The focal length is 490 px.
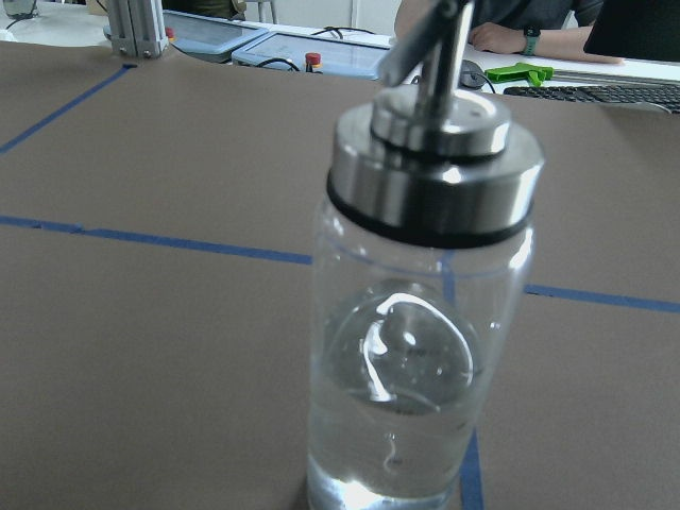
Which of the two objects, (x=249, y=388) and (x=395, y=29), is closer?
(x=249, y=388)

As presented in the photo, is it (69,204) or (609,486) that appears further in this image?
(69,204)

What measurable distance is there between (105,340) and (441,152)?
0.776 ft

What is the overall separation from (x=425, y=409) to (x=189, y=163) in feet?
1.19

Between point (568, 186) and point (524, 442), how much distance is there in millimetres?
294

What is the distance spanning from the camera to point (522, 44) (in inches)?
45.88

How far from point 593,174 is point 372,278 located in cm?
44.0

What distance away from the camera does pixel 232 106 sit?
55.3cm

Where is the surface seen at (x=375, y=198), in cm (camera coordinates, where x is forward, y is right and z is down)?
(10.8, 0.8, -1.2)

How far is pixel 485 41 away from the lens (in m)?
1.19

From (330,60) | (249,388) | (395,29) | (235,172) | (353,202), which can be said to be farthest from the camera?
(395,29)

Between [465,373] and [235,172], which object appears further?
[235,172]

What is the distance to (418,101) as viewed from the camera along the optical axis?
110 millimetres

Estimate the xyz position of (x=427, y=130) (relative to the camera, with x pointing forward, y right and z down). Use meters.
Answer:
(0.102, 0.018, -0.026)

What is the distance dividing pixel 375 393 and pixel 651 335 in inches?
9.81

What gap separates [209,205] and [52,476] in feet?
0.73

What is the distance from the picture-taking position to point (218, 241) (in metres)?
0.35

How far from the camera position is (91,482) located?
209 millimetres

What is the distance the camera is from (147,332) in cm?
27.8

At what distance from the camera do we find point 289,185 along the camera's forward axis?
1.383ft

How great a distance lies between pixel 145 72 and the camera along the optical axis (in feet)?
2.03

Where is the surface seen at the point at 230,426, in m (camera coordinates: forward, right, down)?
(0.235, -0.053, 0.083)

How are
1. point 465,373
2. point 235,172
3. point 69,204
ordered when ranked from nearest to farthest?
point 465,373 < point 69,204 < point 235,172
